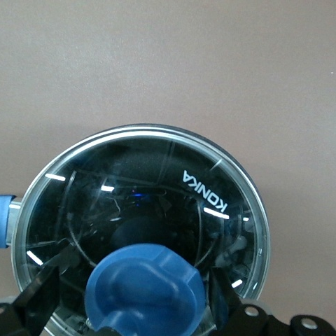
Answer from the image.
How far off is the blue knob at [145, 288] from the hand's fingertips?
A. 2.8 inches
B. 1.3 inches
B.
